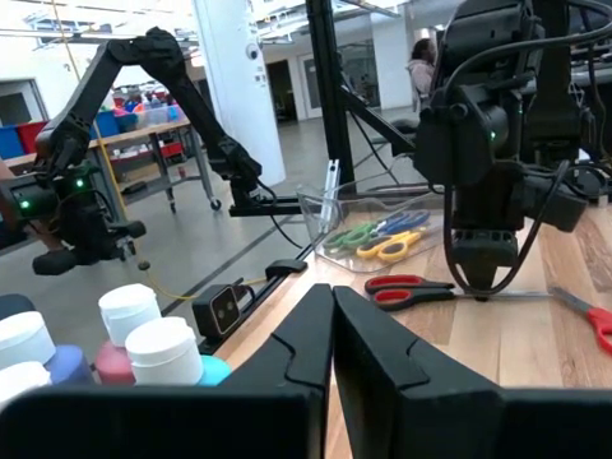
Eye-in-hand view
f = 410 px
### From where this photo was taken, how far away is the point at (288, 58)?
4.68 m

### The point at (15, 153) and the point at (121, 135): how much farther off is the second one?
0.85 m

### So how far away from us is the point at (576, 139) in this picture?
0.67 m

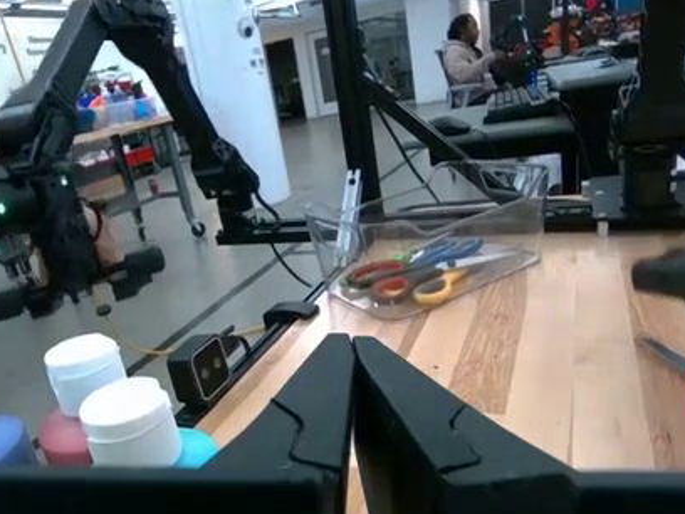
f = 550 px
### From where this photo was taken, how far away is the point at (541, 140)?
1.21 m

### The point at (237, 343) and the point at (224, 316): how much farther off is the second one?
1.95 m

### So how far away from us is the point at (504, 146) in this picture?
1.23 m

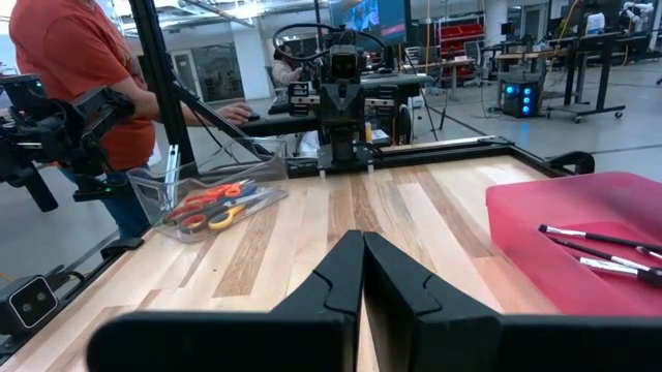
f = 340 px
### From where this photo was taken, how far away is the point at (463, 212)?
0.52 m

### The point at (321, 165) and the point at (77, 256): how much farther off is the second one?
1.28 m

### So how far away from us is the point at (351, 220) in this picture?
0.54 m

